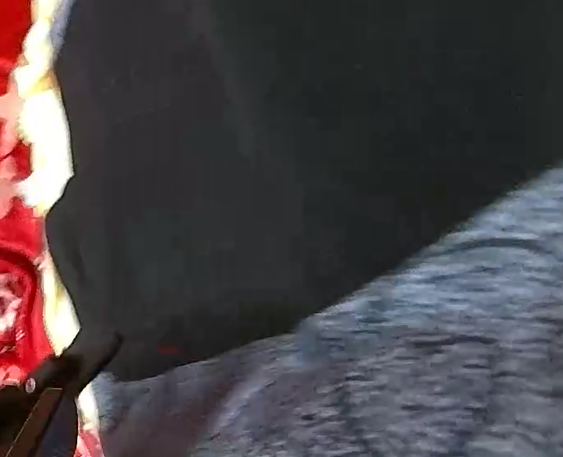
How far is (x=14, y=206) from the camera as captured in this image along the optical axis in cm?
71.5

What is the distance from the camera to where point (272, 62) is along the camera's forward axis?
5.88 inches

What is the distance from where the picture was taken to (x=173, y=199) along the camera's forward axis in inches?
8.35

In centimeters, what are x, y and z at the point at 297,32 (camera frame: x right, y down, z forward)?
(0.6, -5.6, 13.7)

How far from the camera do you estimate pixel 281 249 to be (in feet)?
0.504

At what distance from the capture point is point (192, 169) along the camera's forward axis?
198mm

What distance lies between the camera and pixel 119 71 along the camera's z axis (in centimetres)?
26.6

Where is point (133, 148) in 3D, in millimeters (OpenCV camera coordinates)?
(-74, -41, 246)

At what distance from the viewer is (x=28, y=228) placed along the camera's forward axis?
2.549 ft

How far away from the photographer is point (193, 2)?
0.189m

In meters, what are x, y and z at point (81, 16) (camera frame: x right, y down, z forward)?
(-0.136, -0.155, 0.318)

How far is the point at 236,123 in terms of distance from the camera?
170mm
